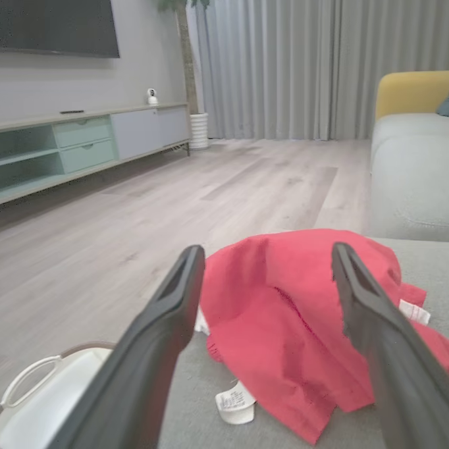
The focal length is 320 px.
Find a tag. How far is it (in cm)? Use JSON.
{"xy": [235, 400], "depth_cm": 26.4}
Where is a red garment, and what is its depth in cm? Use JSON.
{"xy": [279, 342], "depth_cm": 26.0}
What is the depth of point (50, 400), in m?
0.572
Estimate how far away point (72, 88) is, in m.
2.277
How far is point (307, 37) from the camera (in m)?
3.473
